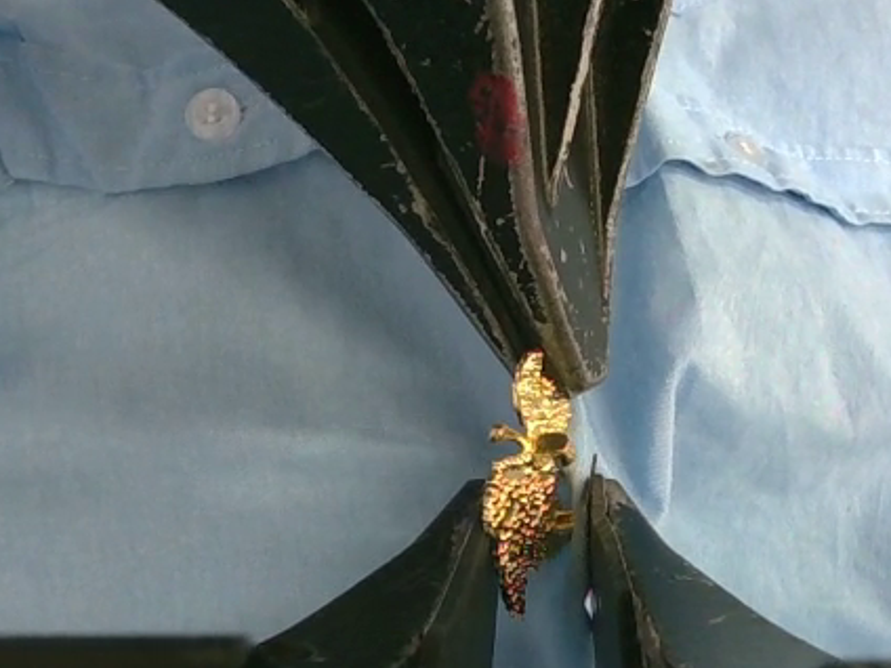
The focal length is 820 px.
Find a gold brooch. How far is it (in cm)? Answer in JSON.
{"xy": [522, 511], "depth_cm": 12.9}
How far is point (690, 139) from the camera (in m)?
0.21
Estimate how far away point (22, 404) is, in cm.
16.7
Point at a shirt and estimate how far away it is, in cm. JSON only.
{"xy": [169, 389], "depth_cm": 17.4}
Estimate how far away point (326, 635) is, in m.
0.08
